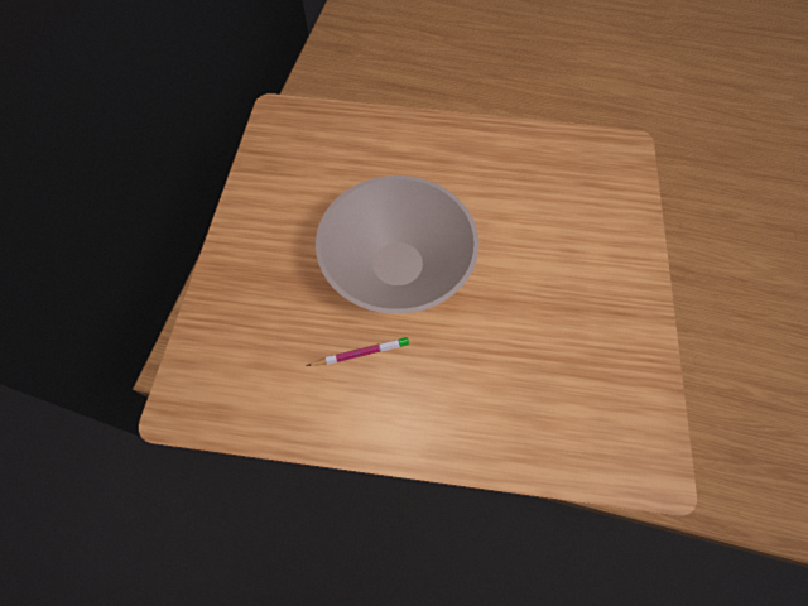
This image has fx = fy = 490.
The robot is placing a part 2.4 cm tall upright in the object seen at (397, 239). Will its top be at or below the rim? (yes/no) Yes
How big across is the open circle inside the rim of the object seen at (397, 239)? 15.1 cm
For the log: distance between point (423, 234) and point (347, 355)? 15.5 cm
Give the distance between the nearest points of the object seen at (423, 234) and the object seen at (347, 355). 3.4 cm
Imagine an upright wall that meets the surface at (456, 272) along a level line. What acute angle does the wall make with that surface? 45°
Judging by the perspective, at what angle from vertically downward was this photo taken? 26°
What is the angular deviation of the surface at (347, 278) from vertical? 46°
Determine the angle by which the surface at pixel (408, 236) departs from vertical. 49°
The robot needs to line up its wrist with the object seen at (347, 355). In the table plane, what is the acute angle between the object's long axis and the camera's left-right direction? 15°
